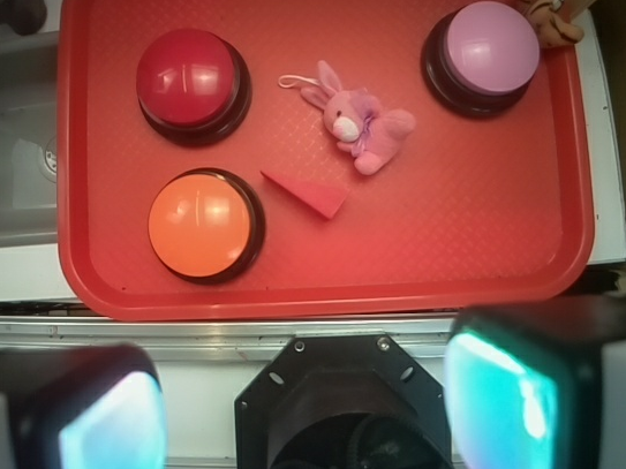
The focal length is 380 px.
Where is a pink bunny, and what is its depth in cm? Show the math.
Pixel: (369, 133)
Edge pixels: (318, 70), (395, 153)
Size in pixels = sqrt((395 - 318)**2 + (153 - 70)**2) = 113 px
Actual size ~ 8.0 cm
Distance = focal length * actual size / size in pixels = 380 * 8.0 / 113 = 26.9 cm
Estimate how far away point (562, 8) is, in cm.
28.4
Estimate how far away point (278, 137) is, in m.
0.294
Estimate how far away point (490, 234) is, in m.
0.293
